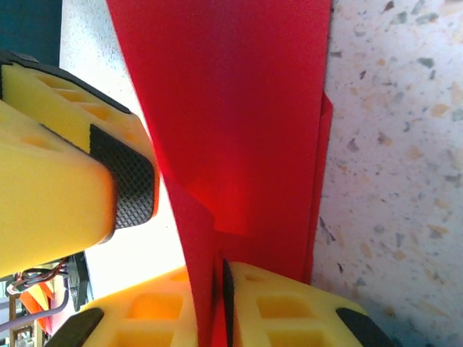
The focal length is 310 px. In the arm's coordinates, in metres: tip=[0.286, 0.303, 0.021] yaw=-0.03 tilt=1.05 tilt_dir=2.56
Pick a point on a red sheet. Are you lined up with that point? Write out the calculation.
Red sheet: at (223, 48)
Spot straight below the gripper: (218, 276)
Gap right in the picture ≈ 0.005 m
Gap up in the picture ≈ 0.068 m
Picture right, in the arm's axes = (cos(yaw), sin(yaw)) = (cos(-0.03), sin(-0.03)) = (1.000, -0.030)
Picture up, in the arm's axes = (-sin(yaw), cos(yaw)) = (0.030, 1.000)
Move = gap right * picture right + gap up * picture up = 0.005 * (1.000, -0.030) + 0.068 * (0.030, 1.000) = (0.007, 0.068) m
New position = tip + move = (0.286, 0.303) + (0.007, 0.068) = (0.293, 0.371) m
Length of the move = sqrt(0.007^2 + 0.068^2) = 0.068 m
Lined up (within 0.02 m)? 0.068 >= 0.02, so no
